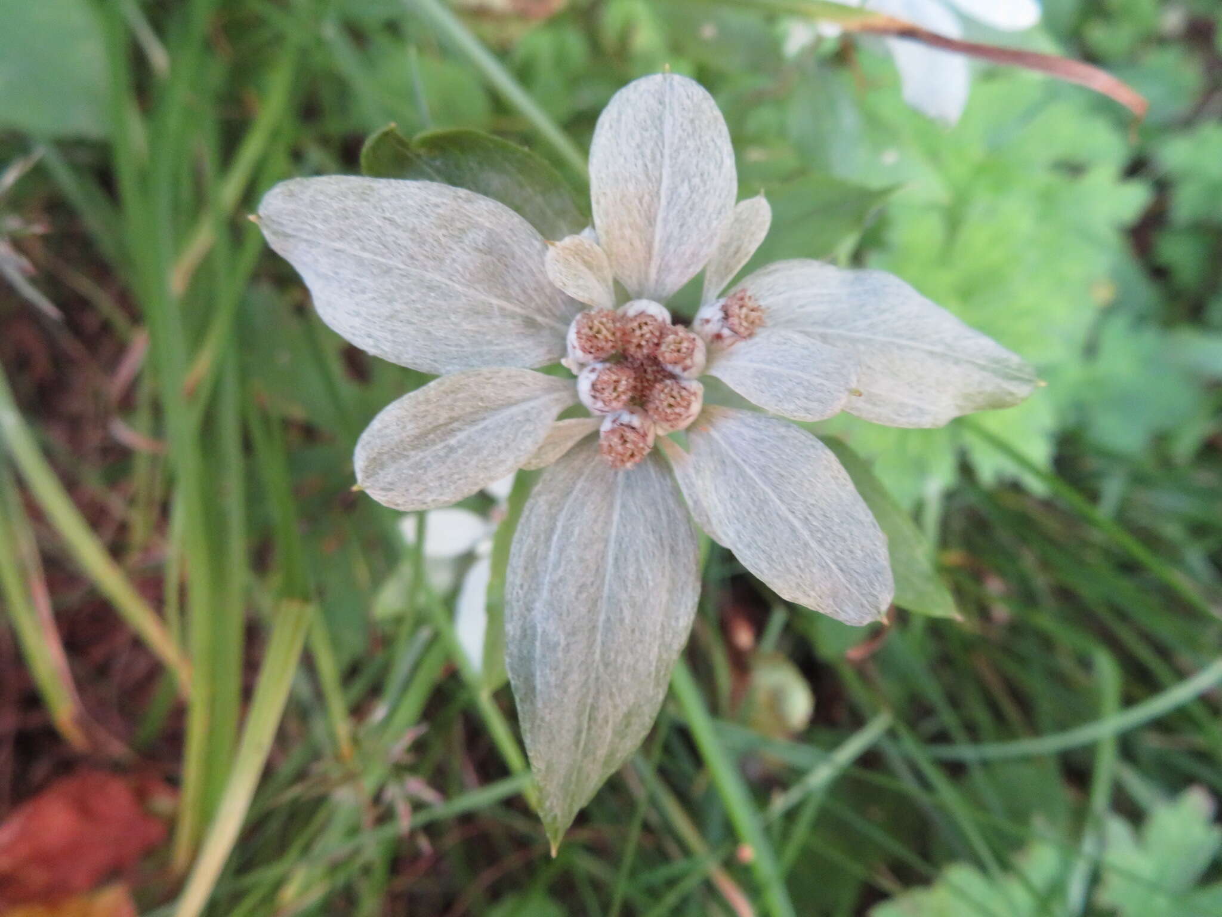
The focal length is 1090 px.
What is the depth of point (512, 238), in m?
0.085
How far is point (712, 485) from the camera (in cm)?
8.5
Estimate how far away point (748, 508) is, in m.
0.083
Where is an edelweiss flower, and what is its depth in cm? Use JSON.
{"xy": [632, 397], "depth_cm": 8.7}
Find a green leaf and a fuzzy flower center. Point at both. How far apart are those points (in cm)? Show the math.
Green leaf: pixel (478, 174), depth ≈ 9.1 cm
Fuzzy flower center: pixel (635, 375), depth ≈ 8.6 cm
Offset across the image ≈ 2.2 cm
Depth offset = 9.1 - 8.6 = 0.5 cm
Total distance = √(offset across the image² + depth offset²) = √(2.2² + 0.5²) = 2.3 cm
